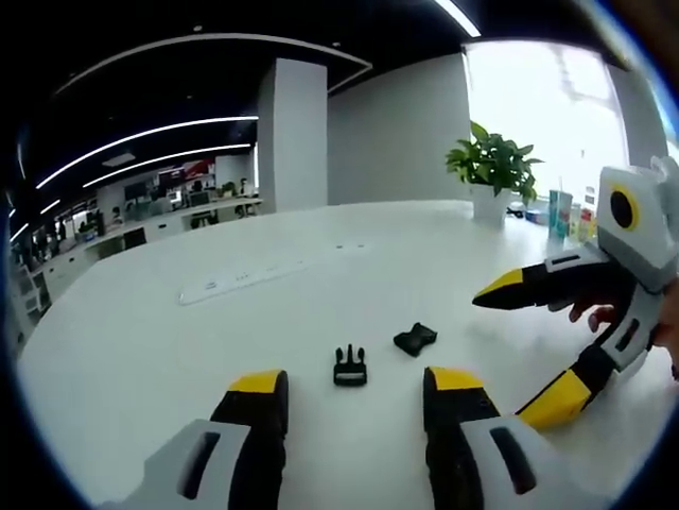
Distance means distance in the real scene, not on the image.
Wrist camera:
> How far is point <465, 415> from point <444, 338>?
Estimated: 9.3 cm.
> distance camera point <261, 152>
Roughly 232.8 cm.
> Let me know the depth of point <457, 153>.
That's 71.5 cm.
